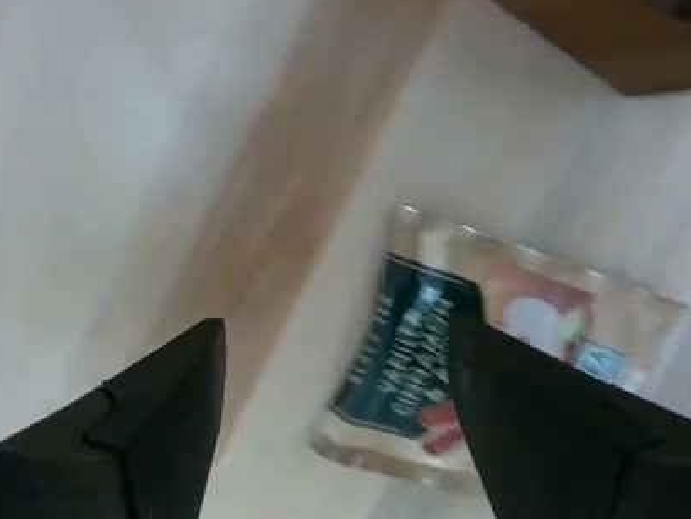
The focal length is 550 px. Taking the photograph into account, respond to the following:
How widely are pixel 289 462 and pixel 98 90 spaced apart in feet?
0.338

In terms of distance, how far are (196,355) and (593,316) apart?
102 millimetres

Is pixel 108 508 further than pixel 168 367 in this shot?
No

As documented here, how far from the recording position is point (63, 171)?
0.120m

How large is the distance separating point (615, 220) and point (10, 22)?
0.148 m

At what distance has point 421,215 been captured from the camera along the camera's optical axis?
0.132m

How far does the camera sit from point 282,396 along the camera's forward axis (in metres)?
0.139

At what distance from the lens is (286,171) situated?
0.417ft

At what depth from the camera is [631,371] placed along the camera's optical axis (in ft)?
0.488

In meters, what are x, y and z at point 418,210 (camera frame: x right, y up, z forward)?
(0.017, 0.012, 0.132)

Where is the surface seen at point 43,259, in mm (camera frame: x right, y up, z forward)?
(-72, 0, 124)

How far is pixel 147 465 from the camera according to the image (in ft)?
0.207

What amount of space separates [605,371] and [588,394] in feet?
0.263

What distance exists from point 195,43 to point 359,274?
65mm

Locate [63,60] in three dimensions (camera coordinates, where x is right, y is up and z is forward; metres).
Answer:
(-0.063, 0.045, 0.115)

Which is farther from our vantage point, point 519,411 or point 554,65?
point 554,65

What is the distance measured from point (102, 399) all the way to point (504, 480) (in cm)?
6.1

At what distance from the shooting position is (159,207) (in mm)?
125

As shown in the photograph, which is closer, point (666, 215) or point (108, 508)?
point (108, 508)

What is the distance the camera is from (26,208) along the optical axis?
121mm

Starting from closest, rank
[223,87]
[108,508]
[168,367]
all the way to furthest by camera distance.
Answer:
[108,508] < [168,367] < [223,87]

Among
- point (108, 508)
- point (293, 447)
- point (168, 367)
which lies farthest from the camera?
point (293, 447)

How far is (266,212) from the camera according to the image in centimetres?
12.8
